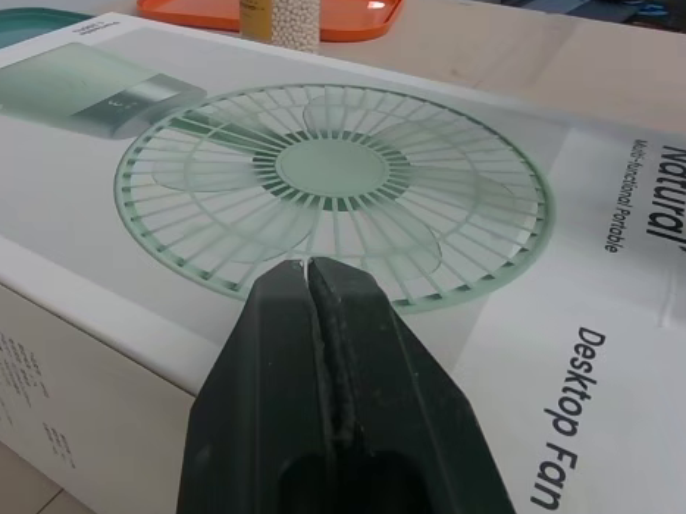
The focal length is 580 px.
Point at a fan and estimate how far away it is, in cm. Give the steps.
Position in the image: (387, 182)
Edge pixels: (117, 174), (552, 215)
Apparent span = √((552 − 117)² + (215 − 174)²) = 437 px
Real span ≈ 10.6 cm
Distance from the camera = focal length × real span ÷ apparent span = 580 × 10.6 ÷ 437 = 14.1 cm
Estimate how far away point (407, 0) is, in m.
0.602
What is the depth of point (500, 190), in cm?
14.4
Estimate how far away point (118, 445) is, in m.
0.129
